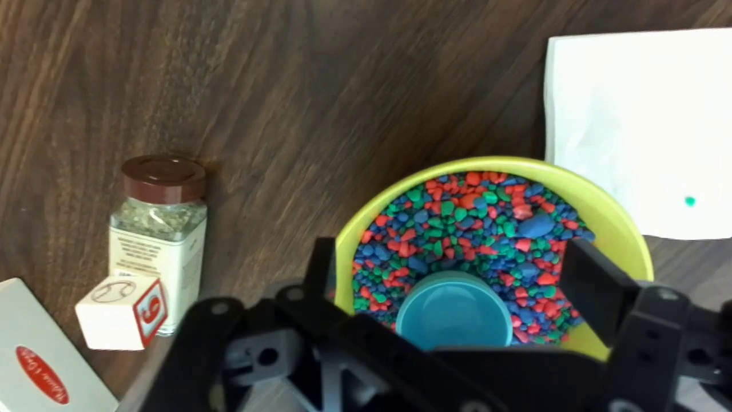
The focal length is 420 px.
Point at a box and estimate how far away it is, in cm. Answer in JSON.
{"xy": [123, 308], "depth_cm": 22.2}
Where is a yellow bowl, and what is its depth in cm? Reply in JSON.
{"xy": [619, 242], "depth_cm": 21.5}
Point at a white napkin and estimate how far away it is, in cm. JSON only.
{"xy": [639, 84], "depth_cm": 23.2}
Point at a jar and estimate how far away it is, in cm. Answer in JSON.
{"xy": [158, 218], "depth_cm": 24.1}
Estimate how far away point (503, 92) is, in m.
0.24
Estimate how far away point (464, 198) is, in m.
0.23
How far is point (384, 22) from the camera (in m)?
0.23
